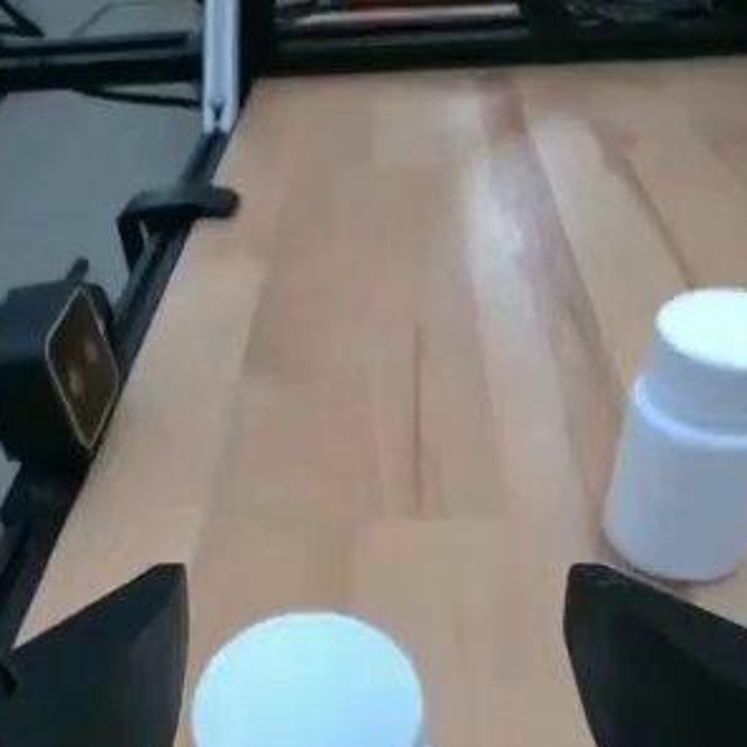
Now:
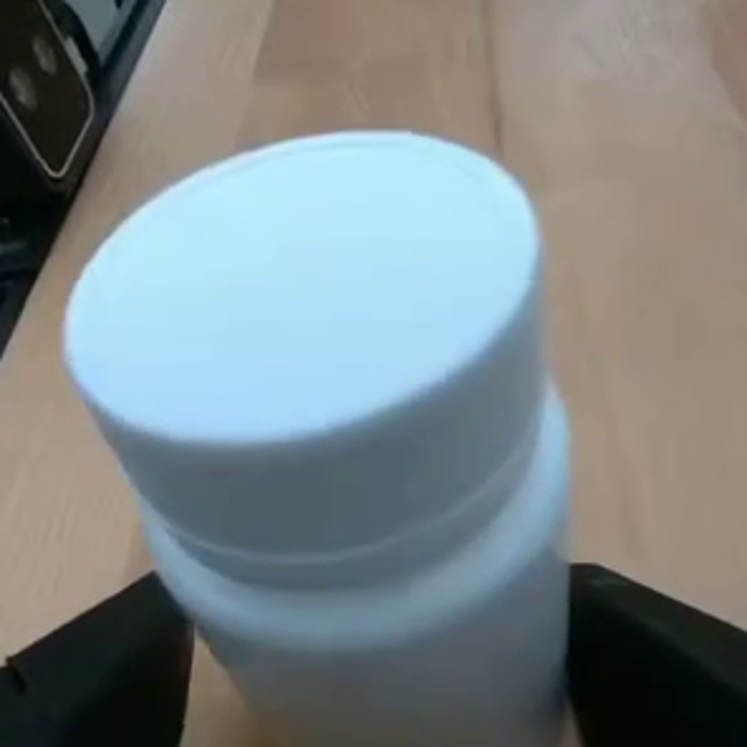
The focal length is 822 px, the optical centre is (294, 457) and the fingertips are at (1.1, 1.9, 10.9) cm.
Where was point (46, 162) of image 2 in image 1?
[83, 436]
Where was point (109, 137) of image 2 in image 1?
[123, 401]
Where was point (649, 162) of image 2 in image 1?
[517, 509]
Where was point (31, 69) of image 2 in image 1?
[81, 364]
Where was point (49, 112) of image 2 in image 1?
[89, 395]
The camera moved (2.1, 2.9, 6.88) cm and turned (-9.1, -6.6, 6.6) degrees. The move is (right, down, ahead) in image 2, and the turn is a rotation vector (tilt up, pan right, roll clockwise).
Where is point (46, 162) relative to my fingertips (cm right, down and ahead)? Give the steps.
Same point in image 1: (83, 436)
Lens distortion: small
With the camera's turn undone = (83, 436) rotated by (9.1, 6.6, -6.6) degrees = (171, 325)
Shift in y = 325 - 162 = 163 px
Pixels from centre = 325 - 457 = -132 px
Depth = (focal length * move down - pixels from centre * move ahead) / shift = (822 * 2.9 - (-132) * 6.88) / 163 = (2383.8 - (-908.16)) / 163 = 3291.96 / 163 = 20.2 cm
Right of the camera = (x - centre x) * depth / focal length = (46 - 294) * 20.2 / 822 = -6.1 cm
Down from the camera = (y - centre y) * depth / focal length = (162 - 457) * 20.2 / 822 = -7.2 cm
Offset = (right, down, depth) - fingertips = (-6.1, -7.2, 20.2) - (1.1, 1.9, 10.9) = (-7.2, -9.1, 9.3) cm
Between the fingers? no
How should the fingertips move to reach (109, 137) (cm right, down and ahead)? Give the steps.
Same point in image 1: (123, 401)
Lens distortion: small
With the camera's turn undone = (123, 401) rotated by (9.1, 6.6, -6.6) degrees = (204, 285)
Shift in y = 285 - 137 = 148 px
Pixels from centre = 285 - 457 = -172 px
Depth = (focal length * move down - pixels from centre * move ahead) / shift = (822 * 2.9 - (-172) * 6.88) / 148 = (2383.8 - (-1183.36)) / 148 = 3567.16 / 148 = 24.1 cm
Right of the camera = (x - centre x) * depth / focal length = (109 - 294) * 24.1 / 822 = -5.4 cm
Down from the camera = (y - centre y) * depth / focal length = (137 - 457) * 24.1 / 822 = -9.4 cm
Offset = (right, down, depth) - fingertips = (-5.4, -9.4, 24.1) - (1.1, 1.9, 10.9) = (-6.5, -11.3, 13.2) cm
Between the fingers? no
